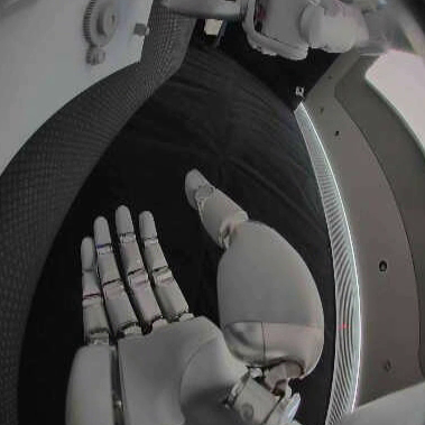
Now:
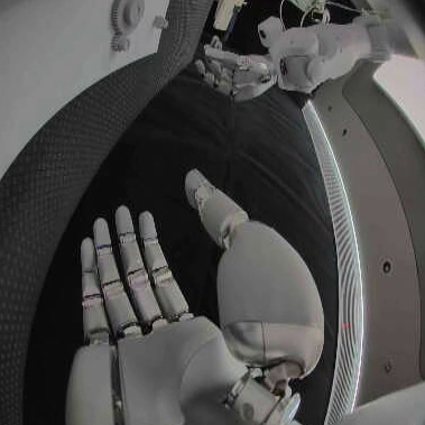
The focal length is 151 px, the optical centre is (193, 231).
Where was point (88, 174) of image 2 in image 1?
[72, 190]
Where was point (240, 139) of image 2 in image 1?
[232, 145]
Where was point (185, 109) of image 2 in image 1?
[176, 116]
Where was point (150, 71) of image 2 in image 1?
[136, 79]
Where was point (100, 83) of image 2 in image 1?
[80, 96]
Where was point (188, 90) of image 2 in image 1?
[179, 97]
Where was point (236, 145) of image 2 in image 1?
[227, 150]
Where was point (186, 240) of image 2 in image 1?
[178, 250]
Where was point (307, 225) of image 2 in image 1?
[302, 228]
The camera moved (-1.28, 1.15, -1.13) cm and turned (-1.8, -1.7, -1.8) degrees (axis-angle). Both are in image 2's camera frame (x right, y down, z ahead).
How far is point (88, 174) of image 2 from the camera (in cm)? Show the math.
Match in image 1: (72, 190)
Lens distortion: too large to triangulate
Depth by eye ~ 22.8 cm
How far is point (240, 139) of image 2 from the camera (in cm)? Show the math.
Match in image 1: (232, 145)
Lens distortion: too large to triangulate
Depth by eye ~ 85.0 cm
